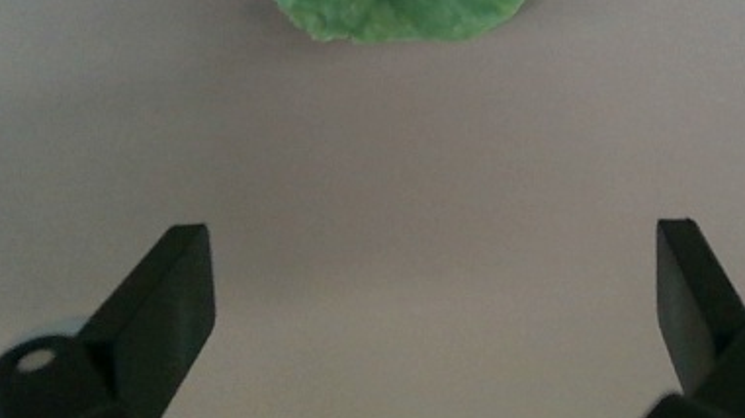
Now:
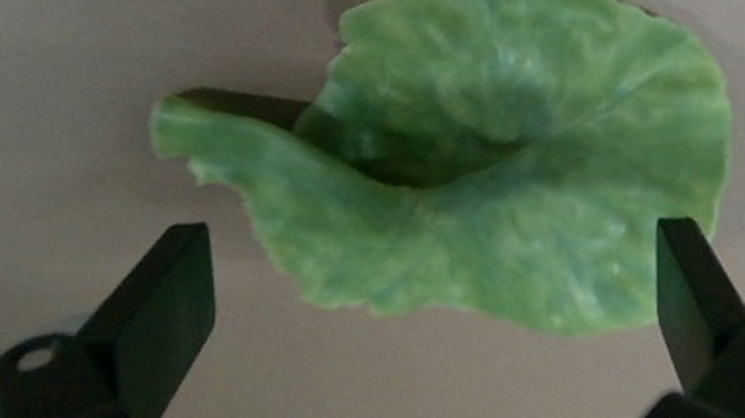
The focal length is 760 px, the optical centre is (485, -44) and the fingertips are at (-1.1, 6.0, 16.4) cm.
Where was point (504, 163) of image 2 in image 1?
out of view
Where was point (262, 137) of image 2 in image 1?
out of view
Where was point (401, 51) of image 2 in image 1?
out of view
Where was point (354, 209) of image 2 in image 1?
out of view
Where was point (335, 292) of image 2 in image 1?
[329, 31]
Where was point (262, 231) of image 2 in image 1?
[283, 6]
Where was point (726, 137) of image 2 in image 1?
out of view
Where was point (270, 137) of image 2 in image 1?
out of view
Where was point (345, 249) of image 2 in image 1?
[329, 7]
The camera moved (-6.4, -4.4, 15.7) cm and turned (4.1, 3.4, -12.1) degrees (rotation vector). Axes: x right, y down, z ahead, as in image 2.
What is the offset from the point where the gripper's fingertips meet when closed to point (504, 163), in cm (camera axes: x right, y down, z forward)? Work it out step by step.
In image 1: out of view, so can't triangulate
Estimated depth ≈ 19.6 cm
Right of the camera = (x − centre x) × depth ÷ focal length = (504 − 485) × 19.6 ÷ 760 = 0.5 cm
Down from the camera = (y − centre y) × depth ÷ focal length = (163 − (-44)) × 19.6 ÷ 760 = 5.3 cm
Offset = (right, down, depth) − fingertips = (0.5, 5.3, 19.6) − (-1.1, 6.0, 16.4) = (1.6, -0.7, 3.2) cm
Between the fingers? no
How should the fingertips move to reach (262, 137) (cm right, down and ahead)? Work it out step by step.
In image 1: out of view, so can't triangulate
Estimated depth ≈ 18.7 cm
Right of the camera = (x − centre x) × depth ÷ focal length = (262 − 485) × 18.7 ÷ 760 = -5.5 cm
Down from the camera = (y − centre y) × depth ÷ focal length = (137 − (-44)) × 18.7 ÷ 760 = 4.5 cm
Offset = (right, down, depth) − fingertips = (-5.5, 4.5, 18.7) − (-1.1, 6.0, 16.4) = (-4.4, -1.5, 2.3) cm
Between the fingers? no
